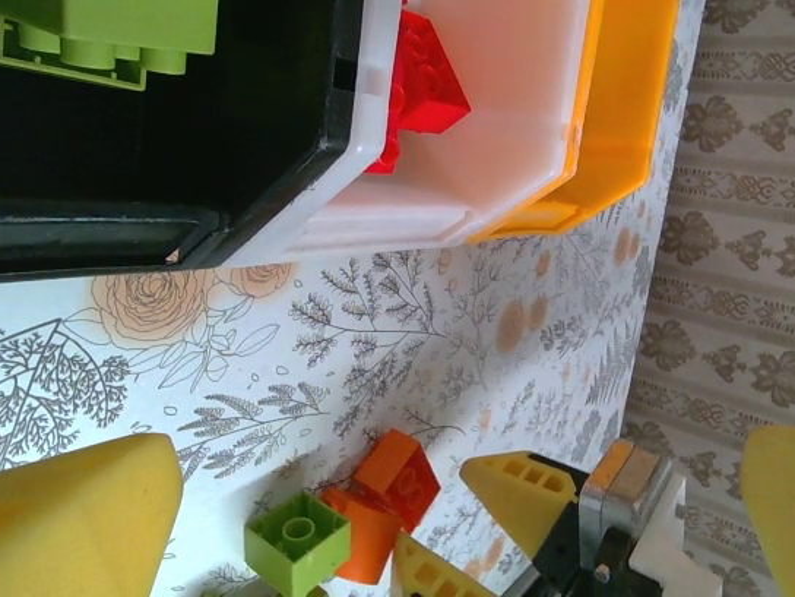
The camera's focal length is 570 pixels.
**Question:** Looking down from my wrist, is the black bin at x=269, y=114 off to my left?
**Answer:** yep

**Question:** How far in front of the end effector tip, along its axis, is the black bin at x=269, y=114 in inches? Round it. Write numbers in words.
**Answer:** three inches

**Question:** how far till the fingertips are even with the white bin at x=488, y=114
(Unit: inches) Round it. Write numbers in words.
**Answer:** seven inches

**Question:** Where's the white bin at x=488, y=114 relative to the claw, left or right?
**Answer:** right

